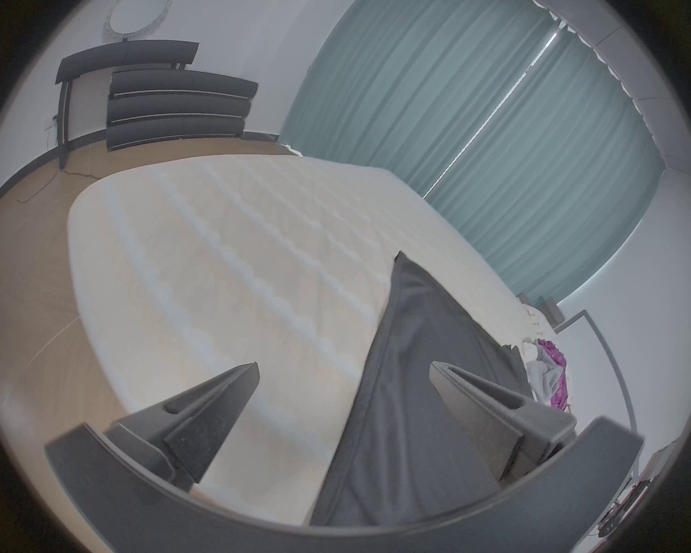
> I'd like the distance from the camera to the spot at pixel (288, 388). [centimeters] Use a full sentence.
From the viewpoint of this photo, the spot at pixel (288, 388) is 13.7cm away.
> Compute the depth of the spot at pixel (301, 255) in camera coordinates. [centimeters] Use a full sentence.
The distance between the lens and the spot at pixel (301, 255) is 24.0cm.
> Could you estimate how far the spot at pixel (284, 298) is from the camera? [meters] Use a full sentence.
The estimated depth of the spot at pixel (284, 298) from the camera is 0.188m.
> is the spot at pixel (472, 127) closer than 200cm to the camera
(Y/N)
Y
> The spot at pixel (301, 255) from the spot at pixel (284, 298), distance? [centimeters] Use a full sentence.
The distance from the spot at pixel (301, 255) to the spot at pixel (284, 298) is 7.3cm.
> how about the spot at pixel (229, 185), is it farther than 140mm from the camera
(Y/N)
Y
